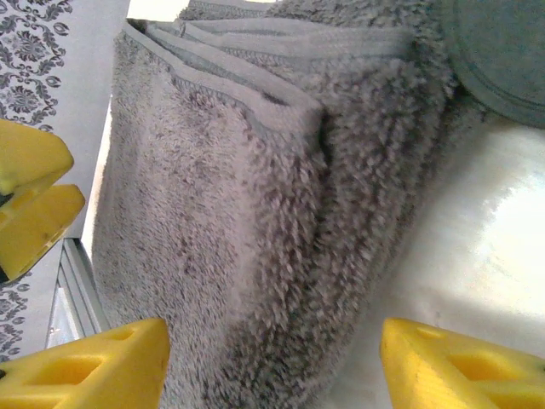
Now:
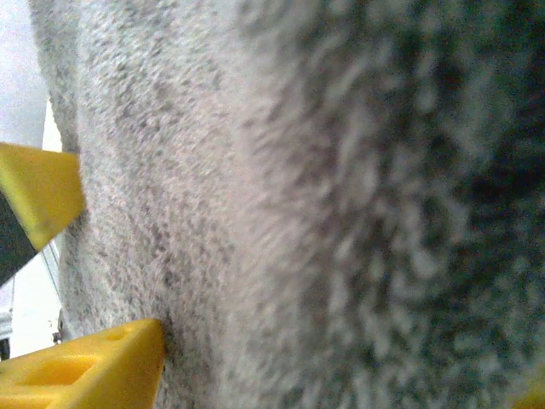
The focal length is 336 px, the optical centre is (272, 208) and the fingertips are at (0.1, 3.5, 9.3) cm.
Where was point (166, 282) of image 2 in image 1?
[185, 271]
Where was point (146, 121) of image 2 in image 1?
[186, 179]
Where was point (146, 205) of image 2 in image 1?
[179, 225]
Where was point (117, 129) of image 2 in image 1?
[168, 178]
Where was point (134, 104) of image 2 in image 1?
[180, 167]
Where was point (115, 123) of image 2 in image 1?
[168, 174]
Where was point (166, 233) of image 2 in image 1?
[190, 243]
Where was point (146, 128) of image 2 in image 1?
[185, 182]
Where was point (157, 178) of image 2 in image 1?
[189, 211]
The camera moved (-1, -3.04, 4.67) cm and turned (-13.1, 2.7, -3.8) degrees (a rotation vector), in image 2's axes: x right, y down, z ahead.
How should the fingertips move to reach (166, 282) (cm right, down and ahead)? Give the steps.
Match in image 1: (185, 271)
Lens distortion: small
Without the rotation = (185, 271) rotated by (13.1, -2.7, 3.8) degrees = (168, 187)
Shift in y = 187 - 282 = -95 px
Pixels from centre = 187 - 208 = -21 px
Depth = (focal length * move down - pixels from centre * move ahead) / shift = (336 * (-3.04) - (-21) * 4.67) / (-95) = (-1021.44 - (-98.07)) / (-95) = -923.37 / (-95) = 9.7 cm
Right of the camera = (x - centre x) * depth / focal length = (166 - 272) * 9.7 / 336 = -3.1 cm
Down from the camera = (y - centre y) * depth / focal length = (282 - 208) * 9.7 / 336 = 2.1 cm
From the fingertips = (right, down, depth) - fingertips = (-3.1, 2.1, 9.7) - (0.1, 3.5, 9.3) = (-3.2, -1.4, 0.4) cm
Between the fingers? maybe
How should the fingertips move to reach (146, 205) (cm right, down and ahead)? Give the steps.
Match in image 1: (179, 225)
Lens distortion: small
Without the rotation = (179, 225) rotated by (13.1, -2.7, 3.8) degrees = (162, 140)
Shift in y = 140 - 205 = -65 px
Pixels from centre = 140 - 208 = -68 px
Depth = (focal length * move down - pixels from centre * move ahead) / shift = (336 * (-3.04) - (-68) * 4.67) / (-65) = (-1021.44 - (-317.56)) / (-65) = -703.88 / (-65) = 10.8 cm
Right of the camera = (x - centre x) * depth / focal length = (146 - 272) * 10.8 / 336 = -4.1 cm
Down from the camera = (y - centre y) * depth / focal length = (205 - 208) * 10.8 / 336 = -0.1 cm
From the fingertips = (right, down, depth) - fingertips = (-4.1, -0.1, 10.8) - (0.1, 3.5, 9.3) = (-4.2, -3.6, 1.5) cm
Between the fingers? no
